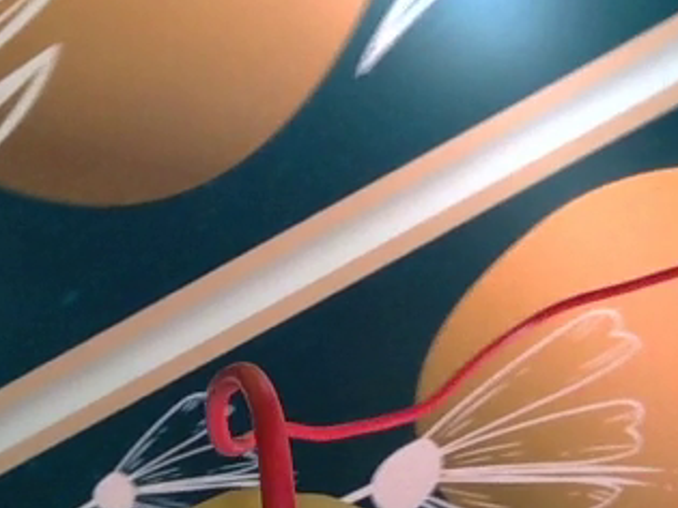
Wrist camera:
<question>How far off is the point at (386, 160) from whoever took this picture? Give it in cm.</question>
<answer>37.5 cm</answer>
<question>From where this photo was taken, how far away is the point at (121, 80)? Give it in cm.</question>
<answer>32.2 cm</answer>
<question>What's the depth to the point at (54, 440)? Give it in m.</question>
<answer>0.400 m</answer>
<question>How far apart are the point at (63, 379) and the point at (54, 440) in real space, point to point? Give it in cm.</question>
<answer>3.6 cm</answer>
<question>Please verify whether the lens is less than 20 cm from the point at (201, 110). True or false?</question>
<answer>false</answer>
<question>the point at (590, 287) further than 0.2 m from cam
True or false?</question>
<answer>true</answer>
